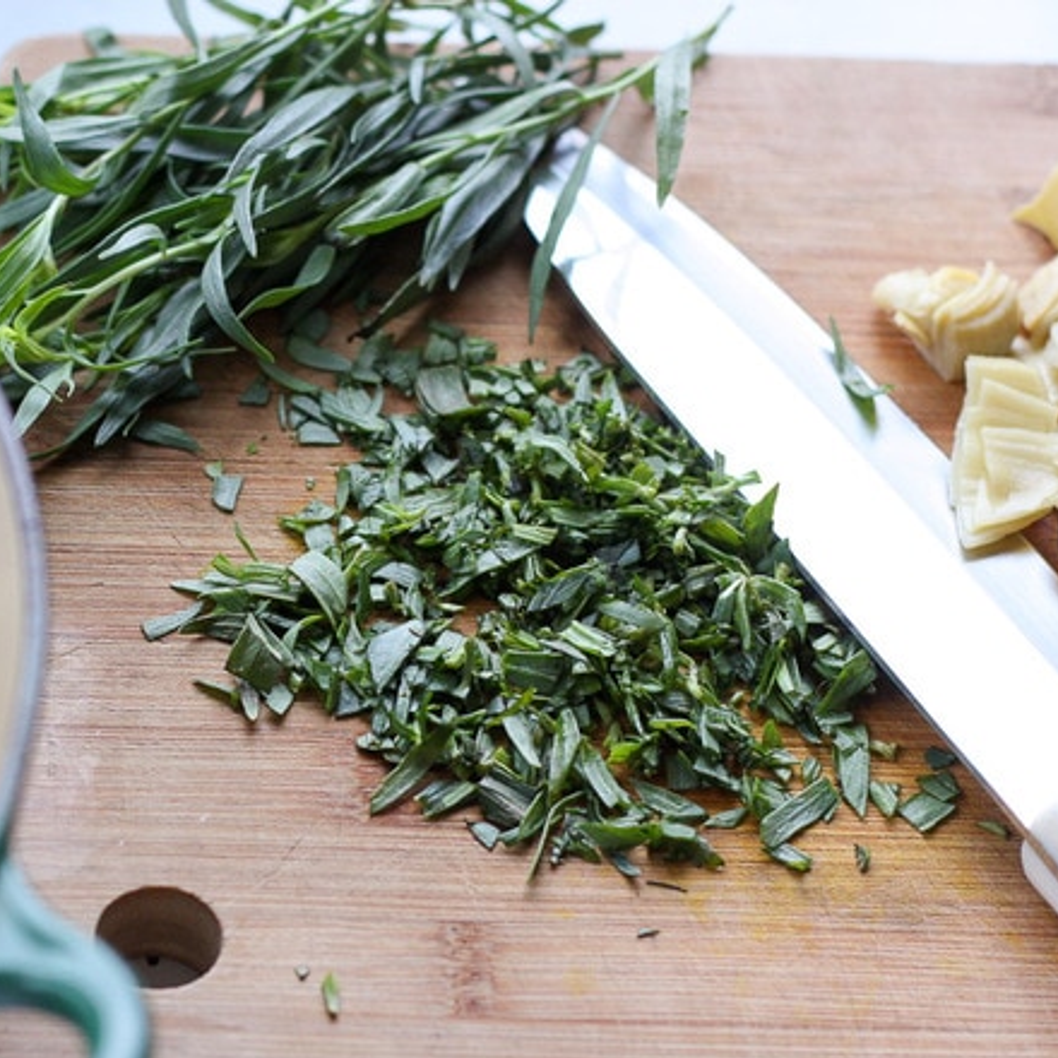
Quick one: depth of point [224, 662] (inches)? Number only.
18.3
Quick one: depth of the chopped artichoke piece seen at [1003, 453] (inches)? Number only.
19.4
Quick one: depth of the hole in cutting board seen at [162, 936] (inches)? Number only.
17.6
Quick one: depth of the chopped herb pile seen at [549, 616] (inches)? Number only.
18.5
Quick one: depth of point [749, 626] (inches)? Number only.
18.3
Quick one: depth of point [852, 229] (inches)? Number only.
21.6
